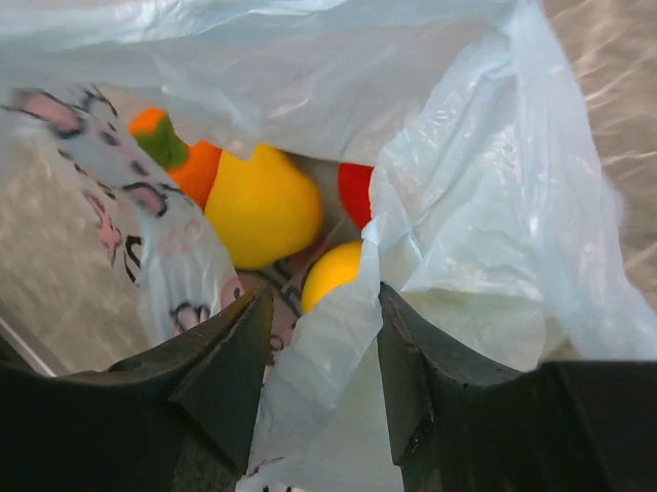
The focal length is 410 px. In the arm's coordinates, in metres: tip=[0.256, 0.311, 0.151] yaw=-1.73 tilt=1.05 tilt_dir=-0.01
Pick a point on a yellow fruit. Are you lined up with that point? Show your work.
Yellow fruit: at (336, 269)
Going straight down, the gripper lands at: (322, 294)
Error right in the picture ≈ -0.012 m, ignoring height (the point only appears right of the landing spot because of the viewpoint)
Error up in the picture ≈ 0.015 m
Picture right, in the arm's axes = (cos(yaw), sin(yaw)) = (cos(-1.73), sin(-1.73)) = (-0.159, -0.987)
Picture up, in the arm's axes = (-sin(yaw), cos(yaw)) = (0.987, -0.159)
Move = error right * picture right + error up * picture up = -0.012 * (-0.159, -0.987) + 0.015 * (0.987, -0.159) = (0.017, 0.009) m
Goal = tip + move = (0.256, 0.311) + (0.017, 0.009) = (0.273, 0.320) m
Distance to move = sqrt(0.017^2 + 0.009^2) = 0.019 m
Lined up (within 0.02 m)? 0.019 < 0.02, so yes
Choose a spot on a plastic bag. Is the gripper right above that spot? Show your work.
Plastic bag: at (455, 94)
Going straight down, the gripper lands at: (322, 294)
Error right in the picture ≈ 0.053 m
Error up in the picture ≈ 0.101 m
Picture right, in the arm's axes = (cos(yaw), sin(yaw)) = (cos(-1.73), sin(-1.73)) = (-0.159, -0.987)
Picture up, in the arm's axes = (-sin(yaw), cos(yaw)) = (0.987, -0.159)
Move = error right * picture right + error up * picture up = 0.053 * (-0.159, -0.987) + 0.101 * (0.987, -0.159) = (0.091, -0.068) m
Goal = tip + move = (0.256, 0.311) + (0.091, -0.068) = (0.347, 0.243) m
Distance to move = sqrt(0.091^2 + (-0.068)^2) = 0.114 m
Lined up (within 0.02 m)? 0.114 >= 0.02, so no
